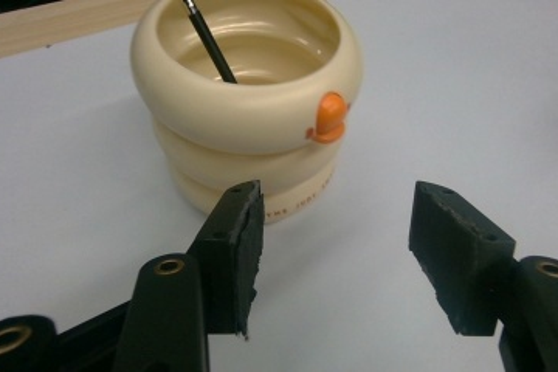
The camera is 19 cm above the table.
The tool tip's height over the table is 9 cm.
